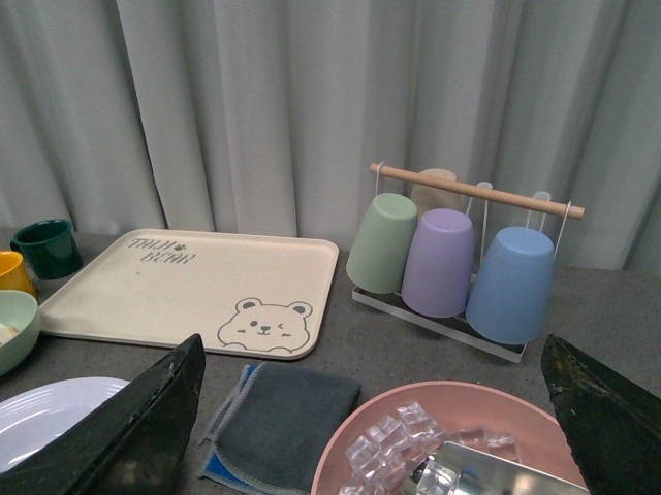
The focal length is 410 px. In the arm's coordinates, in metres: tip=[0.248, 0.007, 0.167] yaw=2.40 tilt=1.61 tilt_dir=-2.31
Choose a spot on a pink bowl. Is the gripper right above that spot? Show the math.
Pink bowl: pixel (458, 404)
Going straight down, the gripper lands: below the picture
Offset right in the picture ≈ 0.086 m
Offset up in the picture ≈ 0.155 m
Picture right, in the arm's axes = (cos(yaw), sin(yaw)) = (cos(2.40), sin(2.40)) = (-0.737, 0.675)
Picture up, in the arm's axes = (-sin(yaw), cos(yaw)) = (-0.675, -0.737)
Move = offset right * picture right + offset up * picture up = 0.086 * (-0.737, 0.675) + 0.155 * (-0.675, -0.737) = (-0.168, -0.056) m
New position = tip + move = (0.248, 0.007) + (-0.168, -0.056) = (0.080, -0.049) m
Distance to move = sqrt((-0.168)^2 + (-0.056)^2) = 0.177 m
Lined up (within 0.02 m)? 0.177 >= 0.02, so no
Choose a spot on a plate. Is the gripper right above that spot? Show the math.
Plate: pixel (35, 417)
Going straight down, the gripper lands: below the picture
Offset right in the picture ≈ -0.299 m
Offset up in the picture ≈ 0.192 m
Picture right, in the arm's axes = (cos(yaw), sin(yaw)) = (cos(2.40), sin(2.40)) = (-0.737, 0.675)
Picture up, in the arm's axes = (-sin(yaw), cos(yaw)) = (-0.675, -0.737)
Move = offset right * picture right + offset up * picture up = -0.299 * (-0.737, 0.675) + 0.192 * (-0.675, -0.737) = (0.091, -0.343) m
New position = tip + move = (0.248, 0.007) + (0.091, -0.343) = (0.339, -0.336) m
Distance to move = sqrt(0.091^2 + (-0.343)^2) = 0.355 m
Lined up (within 0.02 m)? 0.355 >= 0.02, so no
